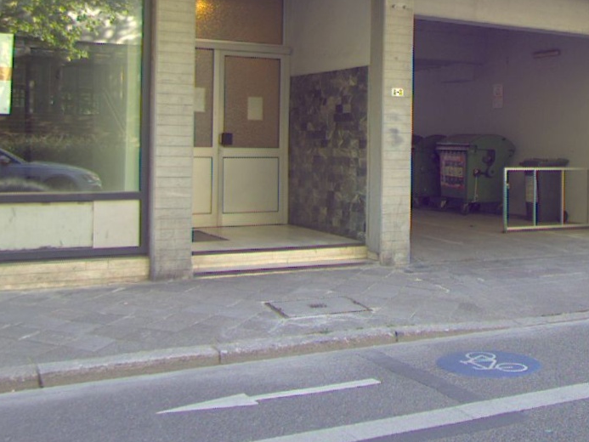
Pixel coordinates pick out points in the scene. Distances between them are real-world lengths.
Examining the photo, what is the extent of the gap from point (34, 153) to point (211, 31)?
5672mm

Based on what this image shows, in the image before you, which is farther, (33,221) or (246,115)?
(246,115)

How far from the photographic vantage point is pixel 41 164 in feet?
47.3

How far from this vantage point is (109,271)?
834 cm

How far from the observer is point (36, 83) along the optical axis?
14.9m

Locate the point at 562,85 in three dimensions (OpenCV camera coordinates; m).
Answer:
(4.68, -2.26, 14.11)

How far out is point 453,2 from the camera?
10.2m

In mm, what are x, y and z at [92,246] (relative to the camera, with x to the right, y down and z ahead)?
(-1912, 218, 8300)

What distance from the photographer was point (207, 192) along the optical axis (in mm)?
11193

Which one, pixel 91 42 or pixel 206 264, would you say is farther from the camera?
pixel 91 42

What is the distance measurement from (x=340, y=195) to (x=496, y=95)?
6.82 metres

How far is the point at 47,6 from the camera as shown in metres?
11.1

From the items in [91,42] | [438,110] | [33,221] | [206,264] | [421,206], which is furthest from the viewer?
[438,110]

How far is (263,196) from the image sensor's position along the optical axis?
454 inches

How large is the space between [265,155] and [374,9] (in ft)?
9.68

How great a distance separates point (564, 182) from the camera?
14169 mm

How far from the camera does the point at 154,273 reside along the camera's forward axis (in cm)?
841

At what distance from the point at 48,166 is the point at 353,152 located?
5760mm

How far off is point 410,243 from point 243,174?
2.53 metres

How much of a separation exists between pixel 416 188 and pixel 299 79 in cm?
598

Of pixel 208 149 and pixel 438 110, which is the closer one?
pixel 208 149

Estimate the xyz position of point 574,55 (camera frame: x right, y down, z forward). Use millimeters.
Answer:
(4799, -2705, 13758)

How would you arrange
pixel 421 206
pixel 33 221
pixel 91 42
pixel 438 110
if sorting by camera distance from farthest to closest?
pixel 438 110 → pixel 421 206 → pixel 91 42 → pixel 33 221
